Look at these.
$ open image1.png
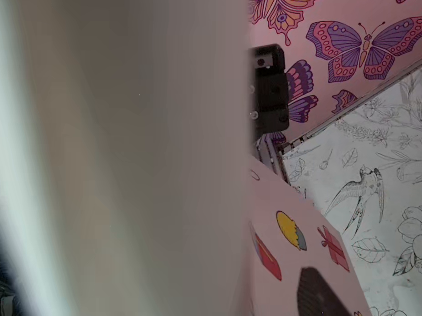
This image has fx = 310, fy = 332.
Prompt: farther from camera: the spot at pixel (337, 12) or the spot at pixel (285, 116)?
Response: the spot at pixel (337, 12)

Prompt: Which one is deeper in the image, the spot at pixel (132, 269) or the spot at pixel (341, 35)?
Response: the spot at pixel (341, 35)

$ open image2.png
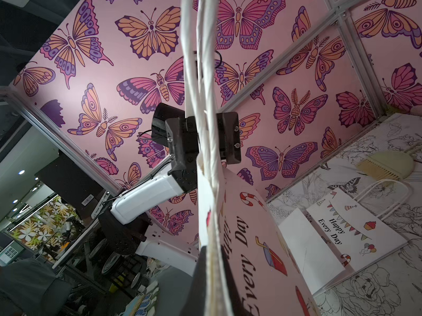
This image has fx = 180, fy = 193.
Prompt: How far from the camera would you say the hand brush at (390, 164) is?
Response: ~50.4 cm

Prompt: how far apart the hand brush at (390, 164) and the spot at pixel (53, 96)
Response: ~111.6 cm

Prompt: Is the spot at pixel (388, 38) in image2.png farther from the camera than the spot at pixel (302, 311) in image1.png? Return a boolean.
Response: true

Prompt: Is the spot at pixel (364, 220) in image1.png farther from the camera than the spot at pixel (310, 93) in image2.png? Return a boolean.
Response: false

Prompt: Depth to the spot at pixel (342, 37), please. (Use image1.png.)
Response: ~70.3 cm

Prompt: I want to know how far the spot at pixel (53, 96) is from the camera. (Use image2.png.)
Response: ~64.4 cm

